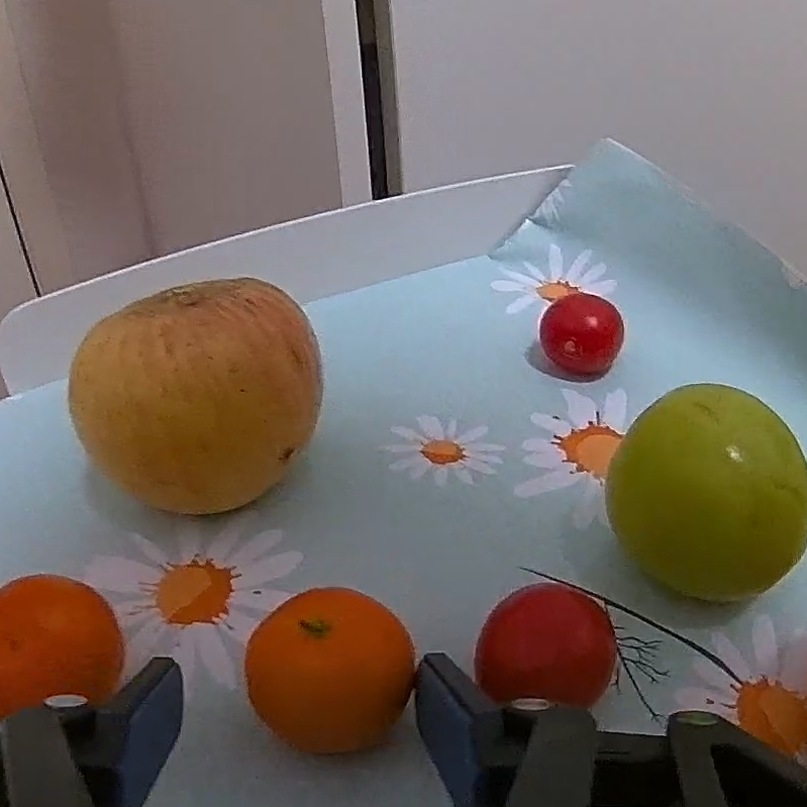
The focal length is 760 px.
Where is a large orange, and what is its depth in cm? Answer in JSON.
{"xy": [329, 667], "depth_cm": 15.0}
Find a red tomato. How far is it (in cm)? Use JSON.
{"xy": [548, 639], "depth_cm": 15.1}
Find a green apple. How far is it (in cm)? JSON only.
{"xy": [711, 493], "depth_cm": 15.3}
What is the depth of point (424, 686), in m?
0.139
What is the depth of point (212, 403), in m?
0.189
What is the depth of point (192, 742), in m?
0.171
